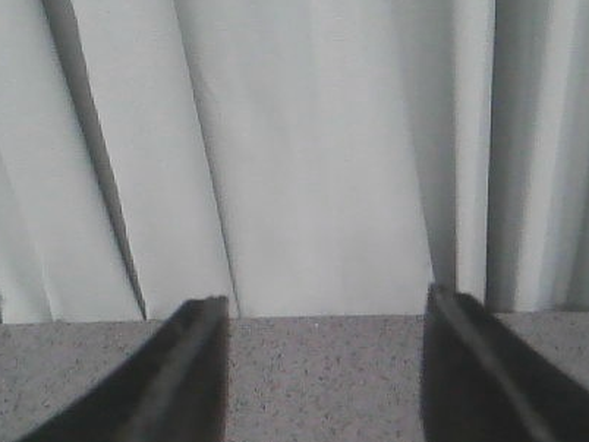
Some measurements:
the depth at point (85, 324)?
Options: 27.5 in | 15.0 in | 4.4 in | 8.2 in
27.5 in
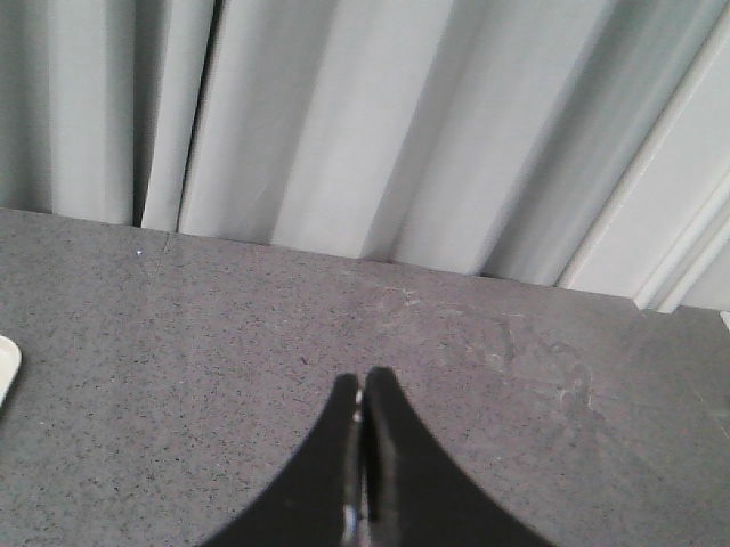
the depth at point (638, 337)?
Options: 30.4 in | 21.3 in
30.4 in
